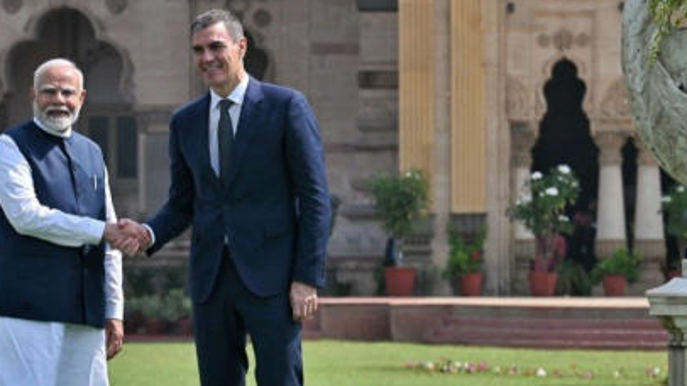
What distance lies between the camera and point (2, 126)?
1649 inches

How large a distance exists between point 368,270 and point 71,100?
88.5 feet

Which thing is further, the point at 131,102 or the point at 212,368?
the point at 131,102

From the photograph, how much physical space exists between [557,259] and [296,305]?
2489 cm

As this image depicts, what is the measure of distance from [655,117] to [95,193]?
308 cm

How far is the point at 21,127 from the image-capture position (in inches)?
478

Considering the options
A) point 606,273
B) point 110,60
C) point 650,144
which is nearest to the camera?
point 650,144

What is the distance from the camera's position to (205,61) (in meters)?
11.7

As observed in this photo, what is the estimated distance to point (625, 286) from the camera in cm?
3588

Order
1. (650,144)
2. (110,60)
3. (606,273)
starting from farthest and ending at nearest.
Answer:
(110,60) > (606,273) > (650,144)

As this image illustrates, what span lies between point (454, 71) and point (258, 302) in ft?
81.7

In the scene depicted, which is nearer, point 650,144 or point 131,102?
point 650,144

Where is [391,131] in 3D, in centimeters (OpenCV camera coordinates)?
(74, -95, 3885)

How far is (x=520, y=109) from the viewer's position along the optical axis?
36.5m

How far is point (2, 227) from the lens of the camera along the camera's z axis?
1211 centimetres

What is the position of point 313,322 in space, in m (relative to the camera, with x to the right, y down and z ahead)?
(-0.41, 1.79, 34.81)

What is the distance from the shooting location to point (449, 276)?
1402 inches

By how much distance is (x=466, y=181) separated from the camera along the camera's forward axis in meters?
36.1

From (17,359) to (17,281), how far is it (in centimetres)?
38

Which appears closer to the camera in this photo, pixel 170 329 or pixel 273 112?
pixel 273 112

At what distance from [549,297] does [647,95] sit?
25.1m

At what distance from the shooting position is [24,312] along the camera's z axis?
11.9 meters

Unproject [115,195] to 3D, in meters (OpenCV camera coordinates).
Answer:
(-3.79, 0.04, 41.84)
